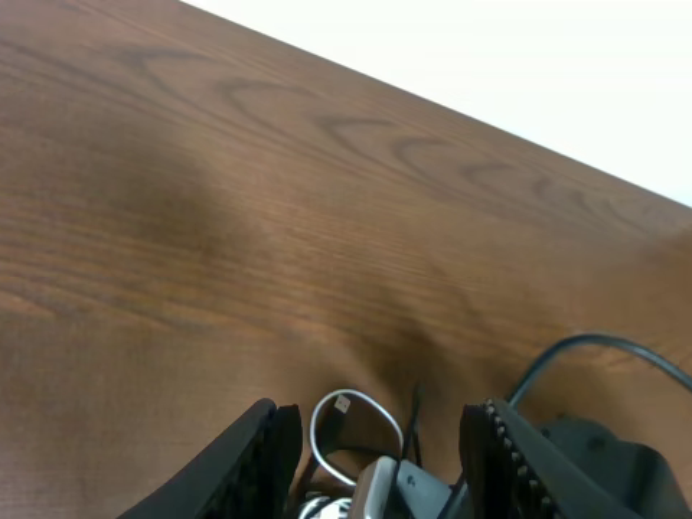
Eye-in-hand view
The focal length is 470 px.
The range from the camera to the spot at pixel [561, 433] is 21 centimetres.
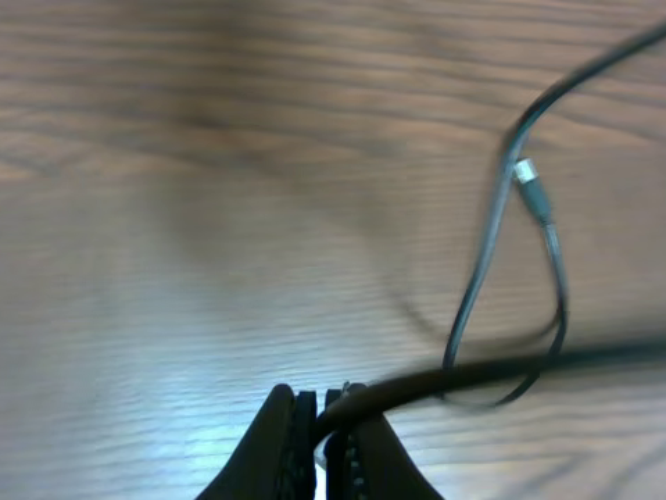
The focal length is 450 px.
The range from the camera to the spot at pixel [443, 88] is 25 centimetres.
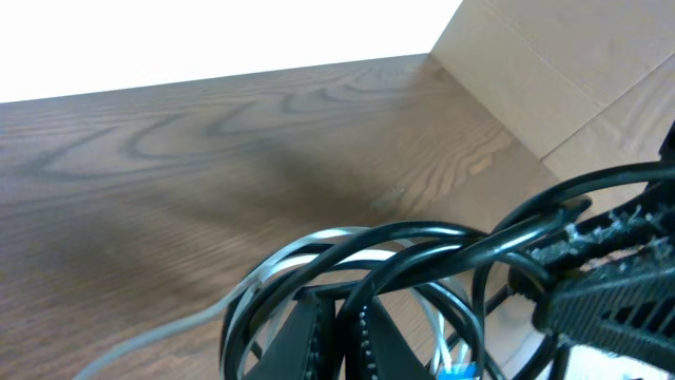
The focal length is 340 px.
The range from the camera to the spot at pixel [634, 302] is 8 centimetres.
